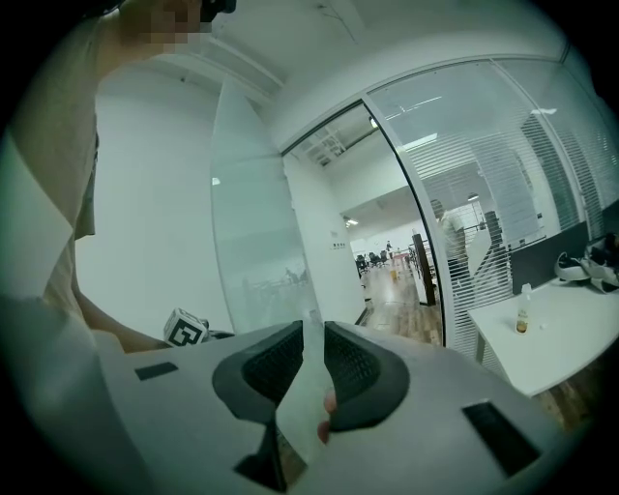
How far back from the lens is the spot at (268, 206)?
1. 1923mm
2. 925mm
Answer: 2
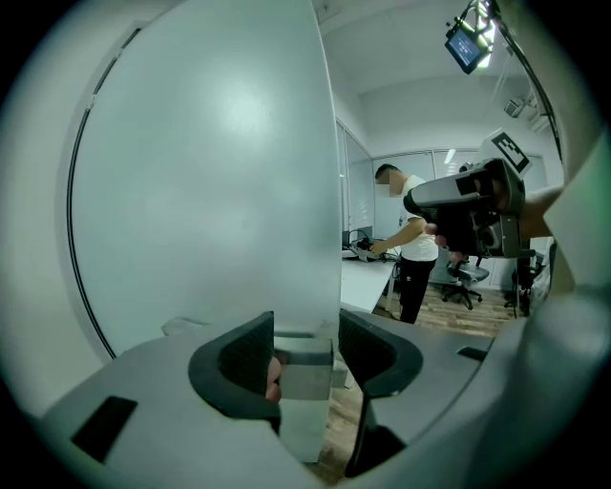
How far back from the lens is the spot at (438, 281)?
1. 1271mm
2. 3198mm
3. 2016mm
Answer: 3
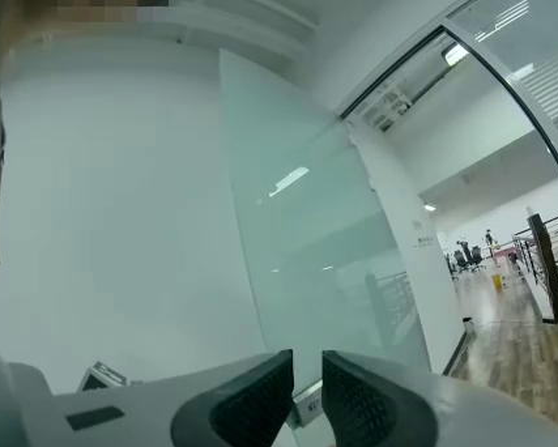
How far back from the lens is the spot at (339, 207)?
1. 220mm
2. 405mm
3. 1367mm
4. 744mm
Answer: 4
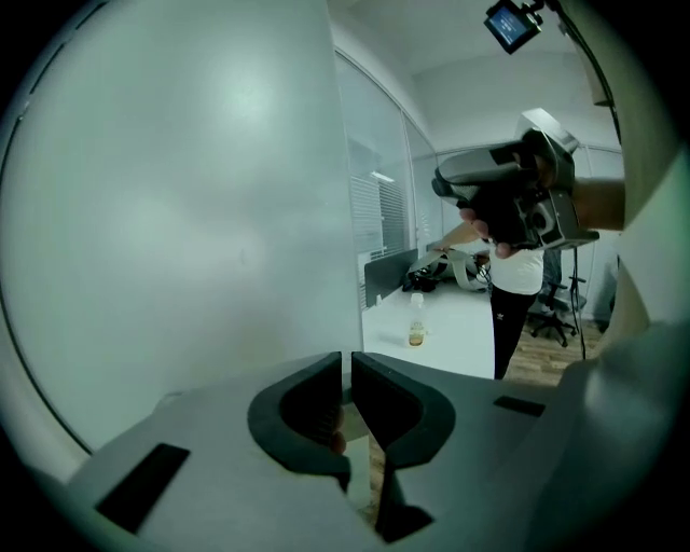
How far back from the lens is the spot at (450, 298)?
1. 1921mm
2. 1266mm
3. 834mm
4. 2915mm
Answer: 3
